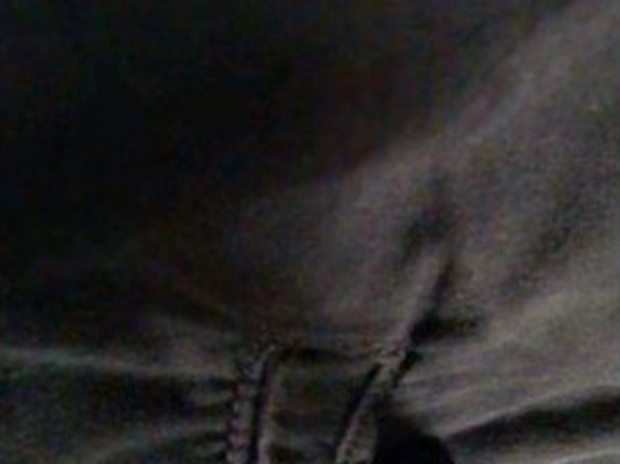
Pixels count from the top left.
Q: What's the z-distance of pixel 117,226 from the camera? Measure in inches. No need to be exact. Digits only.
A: 3
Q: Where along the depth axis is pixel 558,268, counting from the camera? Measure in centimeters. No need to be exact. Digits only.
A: 8
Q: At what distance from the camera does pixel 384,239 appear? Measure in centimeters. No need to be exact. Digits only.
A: 8
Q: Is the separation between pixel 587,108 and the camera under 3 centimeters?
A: No
